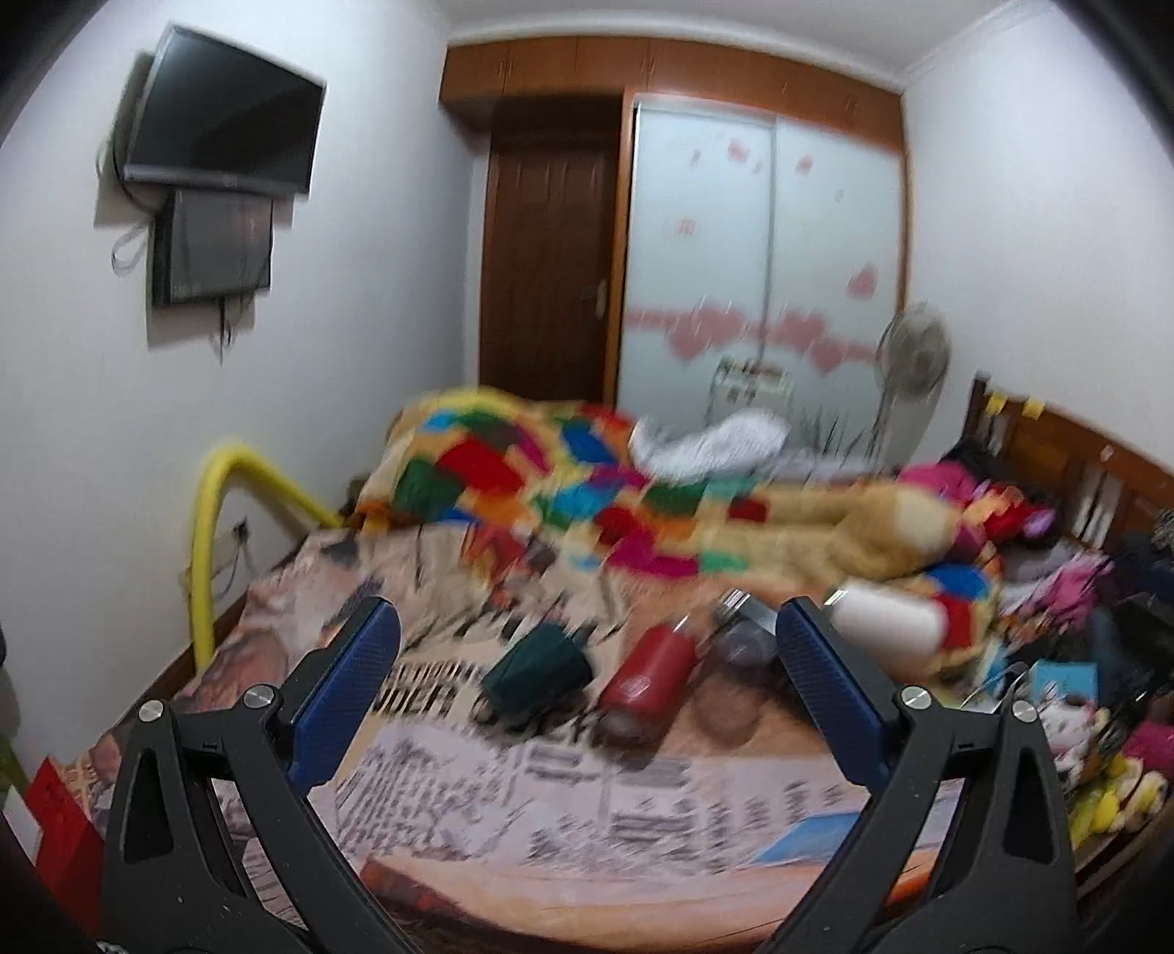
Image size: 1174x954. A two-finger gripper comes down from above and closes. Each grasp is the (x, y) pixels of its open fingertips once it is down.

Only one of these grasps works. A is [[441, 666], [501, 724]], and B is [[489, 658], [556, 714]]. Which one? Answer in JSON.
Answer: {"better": "B", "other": "slips"}

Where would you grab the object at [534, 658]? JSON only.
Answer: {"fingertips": [[500, 653], [568, 703]]}

